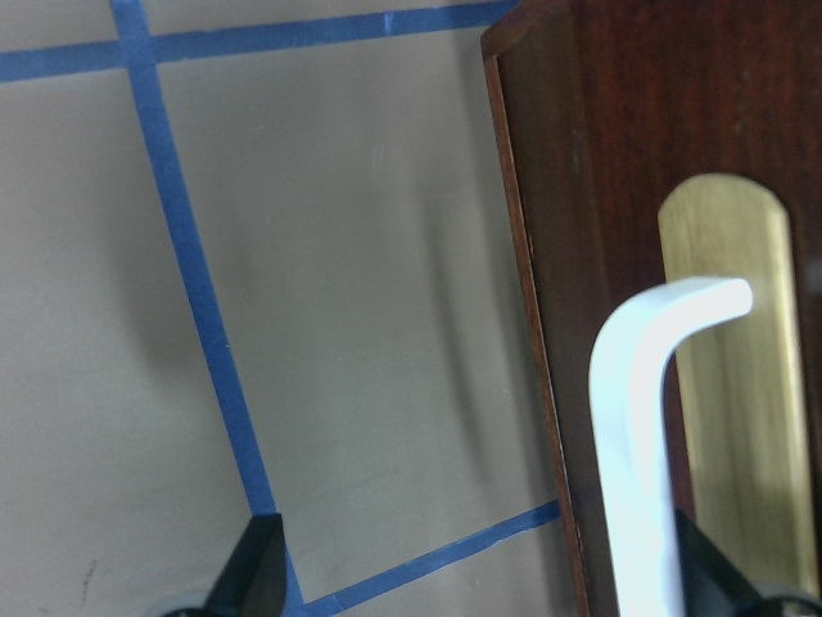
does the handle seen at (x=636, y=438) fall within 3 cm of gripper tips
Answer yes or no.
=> no
